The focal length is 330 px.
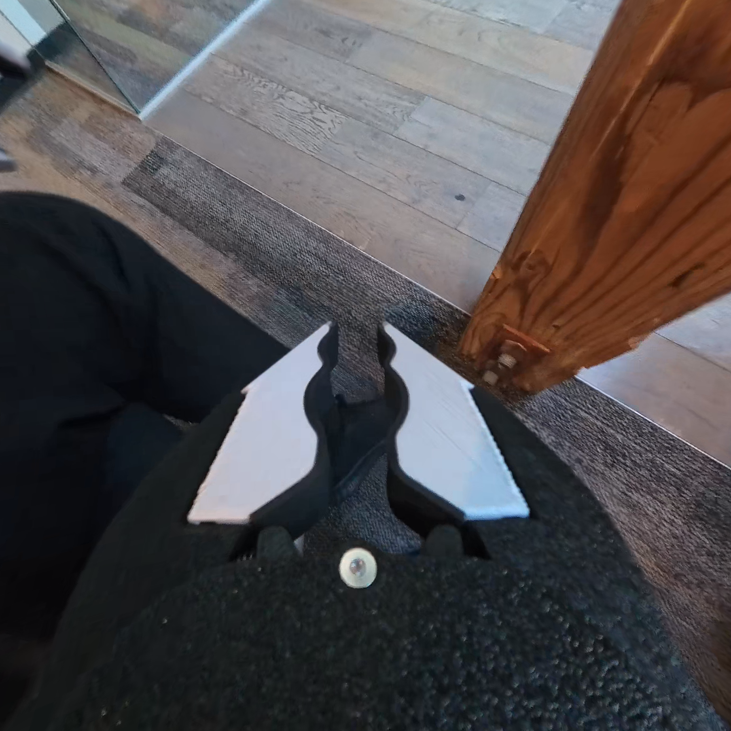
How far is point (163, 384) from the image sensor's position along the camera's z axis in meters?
0.28

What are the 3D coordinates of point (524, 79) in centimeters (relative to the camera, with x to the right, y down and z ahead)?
(42.4, -77.0, 87.2)

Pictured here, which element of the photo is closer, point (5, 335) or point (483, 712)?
point (483, 712)

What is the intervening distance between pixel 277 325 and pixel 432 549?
763mm

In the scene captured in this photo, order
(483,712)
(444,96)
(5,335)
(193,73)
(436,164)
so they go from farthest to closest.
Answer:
1. (193,73)
2. (444,96)
3. (436,164)
4. (5,335)
5. (483,712)

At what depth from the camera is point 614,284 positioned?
31.2 cm

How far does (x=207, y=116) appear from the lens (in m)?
0.99

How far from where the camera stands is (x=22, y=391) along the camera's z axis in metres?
0.20

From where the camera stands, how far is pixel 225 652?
0.04 metres

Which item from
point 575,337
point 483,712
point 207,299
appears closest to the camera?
point 483,712

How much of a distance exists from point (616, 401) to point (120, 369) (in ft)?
2.57

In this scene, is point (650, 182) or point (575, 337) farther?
point (575, 337)

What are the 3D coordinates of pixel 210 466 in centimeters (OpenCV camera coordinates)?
(-3.4, 2.2, 7.2)

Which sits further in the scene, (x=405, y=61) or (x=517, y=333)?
(x=405, y=61)

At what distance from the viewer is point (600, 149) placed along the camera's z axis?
0.22 metres

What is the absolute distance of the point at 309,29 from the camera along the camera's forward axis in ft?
3.39

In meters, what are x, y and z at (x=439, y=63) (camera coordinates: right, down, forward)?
(0.209, -0.867, 0.924)

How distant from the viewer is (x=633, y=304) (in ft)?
1.05

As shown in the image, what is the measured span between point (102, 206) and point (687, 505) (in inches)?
62.03

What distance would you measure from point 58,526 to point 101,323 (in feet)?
0.46

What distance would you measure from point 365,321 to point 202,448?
685 mm

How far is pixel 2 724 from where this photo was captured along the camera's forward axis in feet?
0.52

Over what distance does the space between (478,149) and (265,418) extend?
98.8 cm
